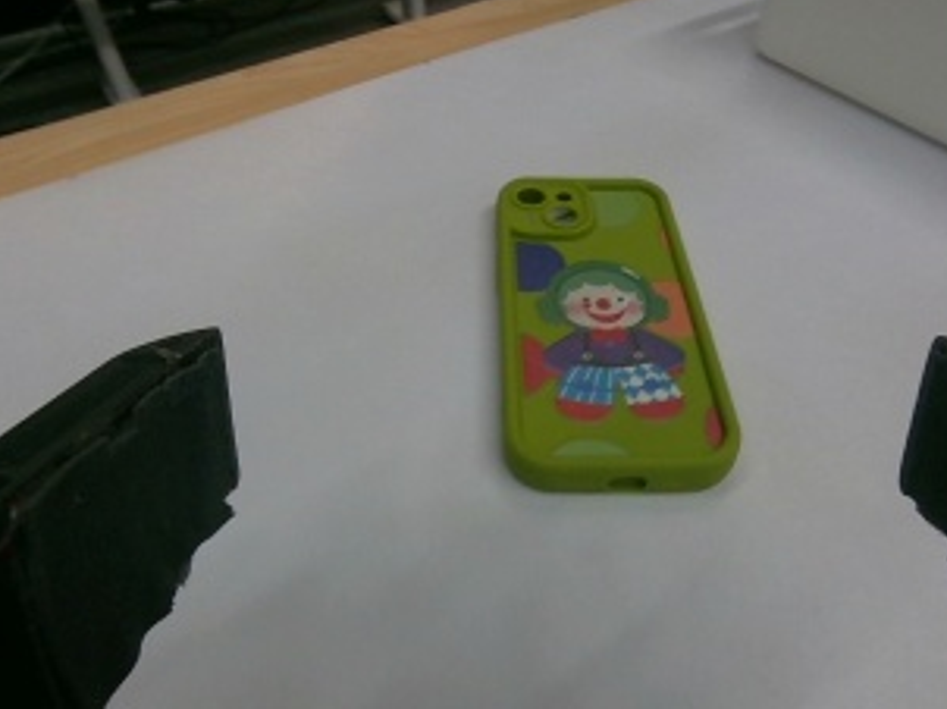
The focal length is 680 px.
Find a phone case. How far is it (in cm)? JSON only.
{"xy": [622, 425], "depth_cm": 21.8}
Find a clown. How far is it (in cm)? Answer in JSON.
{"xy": [609, 356], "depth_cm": 23.7}
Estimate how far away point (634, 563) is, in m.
0.198
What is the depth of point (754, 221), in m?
0.307
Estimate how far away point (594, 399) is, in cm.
22.4
